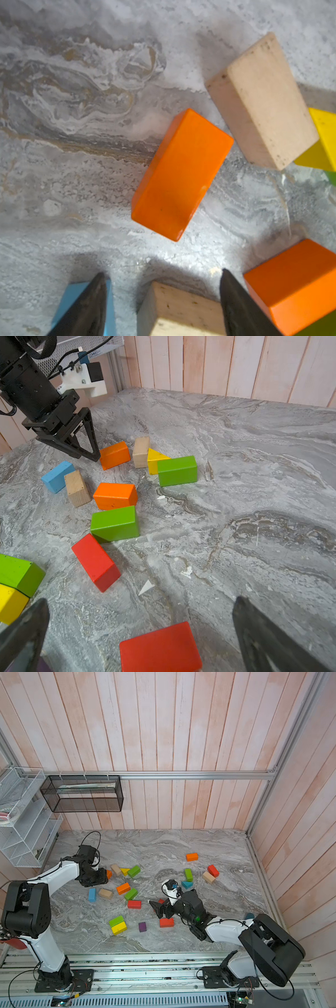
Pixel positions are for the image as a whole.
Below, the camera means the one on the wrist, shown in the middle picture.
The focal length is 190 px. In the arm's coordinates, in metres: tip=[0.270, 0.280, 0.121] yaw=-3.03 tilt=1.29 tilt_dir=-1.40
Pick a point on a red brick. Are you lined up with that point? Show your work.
Red brick: pixel (160, 647)
Going straight down, the gripper lands at: (162, 647)
Error right in the picture ≈ -0.001 m
Error up in the picture ≈ 0.000 m
Picture right, in the arm's axes = (cos(yaw), sin(yaw)) = (cos(-3.03), sin(-3.03)) = (-0.994, -0.111)
Picture up, in the arm's axes = (-sin(yaw), cos(yaw)) = (0.111, -0.994)
Move = error right · picture right + error up · picture up = -0.001 · (-0.994, -0.111) + 0.000 · (0.111, -0.994) = (0.001, 0.000) m
New position = tip + move = (0.270, 0.280) + (0.001, 0.000) = (0.271, 0.280) m
Length of the move = √(0.001² + 0.000²) = 0.001 m
Lined up (within 0.02 m)? 0.001 < 0.02, so yes
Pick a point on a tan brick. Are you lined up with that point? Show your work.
Tan brick: pixel (76, 487)
Going straight down, the gripper lands at: (162, 647)
Error right in the picture ≈ -0.126 m
Error up in the picture ≈ 0.203 m
Picture right, in the arm's axes = (cos(yaw), sin(yaw)) = (cos(-3.03), sin(-3.03)) = (-0.994, -0.111)
Picture up, in the arm's axes = (-sin(yaw), cos(yaw)) = (0.111, -0.994)
Move = error right · picture right + error up · picture up = -0.126 · (-0.994, -0.111) + 0.203 · (0.111, -0.994) = (0.148, -0.188) m
New position = tip + move = (0.270, 0.280) + (0.148, -0.188) = (0.418, 0.092) m
Length of the move = √(0.148² + (-0.188)²) = 0.239 m
Lined up (within 0.02 m)? 0.239 ≥ 0.02, so no
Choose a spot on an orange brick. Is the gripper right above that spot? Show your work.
Orange brick: pixel (114, 454)
Going straight down, the gripper lands at: (162, 647)
Error right in the picture ≈ -0.073 m
Error up in the picture ≈ 0.290 m
Picture right, in the arm's axes = (cos(yaw), sin(yaw)) = (cos(-3.03), sin(-3.03)) = (-0.994, -0.111)
Picture up, in the arm's axes = (-sin(yaw), cos(yaw)) = (0.111, -0.994)
Move = error right · picture right + error up · picture up = -0.073 · (-0.994, -0.111) + 0.290 · (0.111, -0.994) = (0.105, -0.280) m
New position = tip + move = (0.270, 0.280) + (0.105, -0.280) = (0.375, 0.000) m
Length of the move = √(0.105² + (-0.280)²) = 0.299 m
Lined up (within 0.02 m)? 0.299 ≥ 0.02, so no
